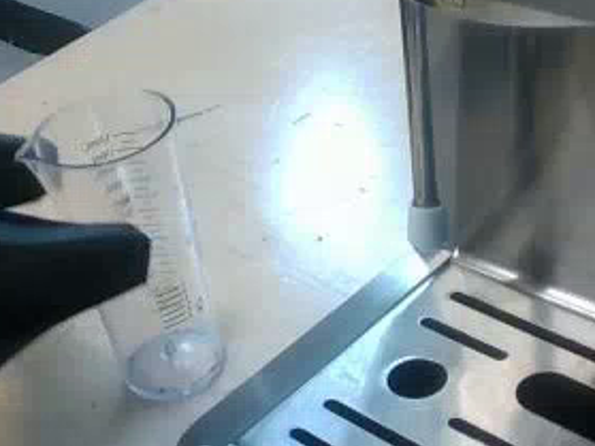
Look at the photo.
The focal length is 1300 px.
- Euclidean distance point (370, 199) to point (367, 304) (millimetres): 151
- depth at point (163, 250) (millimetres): 454
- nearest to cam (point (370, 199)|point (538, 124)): point (538, 124)
